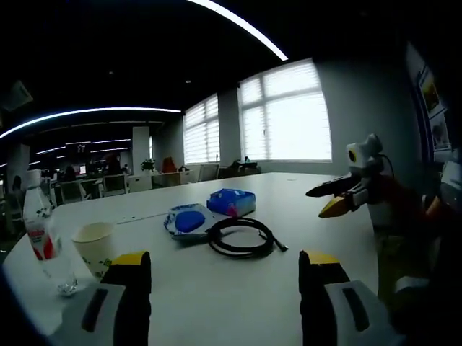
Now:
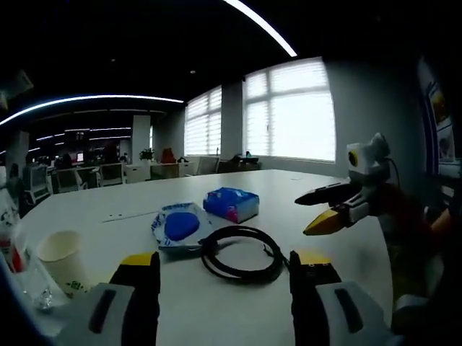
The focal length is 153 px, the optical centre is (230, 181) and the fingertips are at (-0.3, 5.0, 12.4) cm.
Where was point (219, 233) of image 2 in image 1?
[222, 224]
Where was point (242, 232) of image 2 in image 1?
[241, 222]
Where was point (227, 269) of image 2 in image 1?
[229, 247]
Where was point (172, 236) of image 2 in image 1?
[182, 229]
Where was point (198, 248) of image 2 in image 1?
[205, 235]
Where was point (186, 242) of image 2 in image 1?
[195, 232]
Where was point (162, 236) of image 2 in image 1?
[174, 229]
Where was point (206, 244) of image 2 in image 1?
[211, 232]
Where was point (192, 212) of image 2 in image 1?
[198, 210]
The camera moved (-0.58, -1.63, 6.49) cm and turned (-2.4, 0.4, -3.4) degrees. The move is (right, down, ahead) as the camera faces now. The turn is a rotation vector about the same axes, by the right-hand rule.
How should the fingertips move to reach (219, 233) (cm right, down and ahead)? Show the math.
Match in image 1: (222, 224)
Lens distortion: too large to triangulate
Depth: about 26.5 cm
Right of the camera: about -1.8 cm
Down from the camera: about 9.5 cm
Offset = (right, down, depth) - fingertips = (-1.8, 9.5, 26.5) - (-0.3, 5.0, 12.4) = (-1.5, 4.5, 14.1) cm
If I closed now, would that point be between the fingertips? no
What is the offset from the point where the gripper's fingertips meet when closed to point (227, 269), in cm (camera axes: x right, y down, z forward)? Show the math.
Match in image 1: (229, 247)
Lens distortion: too large to triangulate
Depth: about 18.2 cm
Right of the camera: about -0.4 cm
Down from the camera: about 11.8 cm
Offset = (right, down, depth) - fingertips = (-0.4, 11.8, 18.2) - (-0.3, 5.0, 12.4) = (-0.1, 6.8, 5.8) cm
If I closed now, would that point be between the fingertips? no
